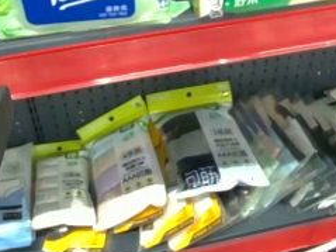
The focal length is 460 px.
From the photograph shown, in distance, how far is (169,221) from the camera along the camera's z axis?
2.608 ft

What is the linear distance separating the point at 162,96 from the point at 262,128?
0.707ft

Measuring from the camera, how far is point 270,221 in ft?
2.98

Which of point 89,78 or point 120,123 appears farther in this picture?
point 120,123

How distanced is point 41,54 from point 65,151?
0.45 metres

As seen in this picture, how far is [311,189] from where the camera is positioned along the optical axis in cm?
95.1

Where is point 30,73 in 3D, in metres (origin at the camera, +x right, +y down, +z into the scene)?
(-0.125, -0.048, 0.420)

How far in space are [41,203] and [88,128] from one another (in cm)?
15.9

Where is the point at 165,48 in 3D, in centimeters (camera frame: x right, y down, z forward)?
(-0.1, -7.5, 44.6)

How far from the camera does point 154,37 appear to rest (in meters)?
0.44

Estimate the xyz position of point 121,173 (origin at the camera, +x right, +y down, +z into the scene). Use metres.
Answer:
(-0.076, 0.081, 0.780)

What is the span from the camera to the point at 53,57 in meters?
0.42

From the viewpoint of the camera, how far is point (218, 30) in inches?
17.67

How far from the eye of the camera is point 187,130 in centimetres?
83.2

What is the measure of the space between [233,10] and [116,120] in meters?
0.44

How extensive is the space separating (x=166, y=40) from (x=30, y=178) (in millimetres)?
444

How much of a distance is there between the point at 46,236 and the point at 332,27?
56.0 centimetres

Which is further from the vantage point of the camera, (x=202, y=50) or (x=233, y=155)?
(x=233, y=155)

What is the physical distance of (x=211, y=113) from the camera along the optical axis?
856 mm

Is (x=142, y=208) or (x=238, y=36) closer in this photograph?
(x=238, y=36)

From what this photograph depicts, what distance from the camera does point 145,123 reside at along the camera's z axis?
0.83 m
